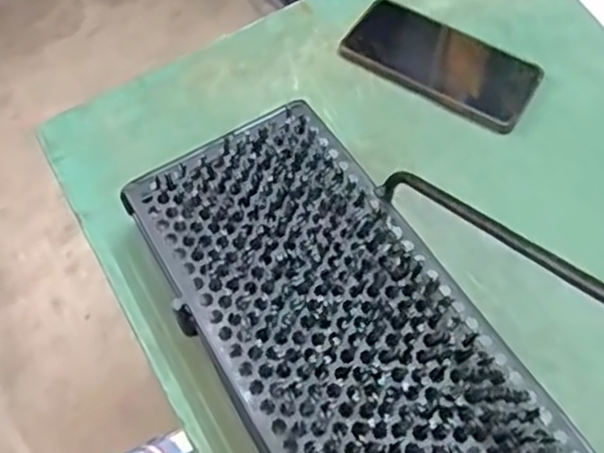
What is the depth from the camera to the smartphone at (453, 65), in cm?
55.0
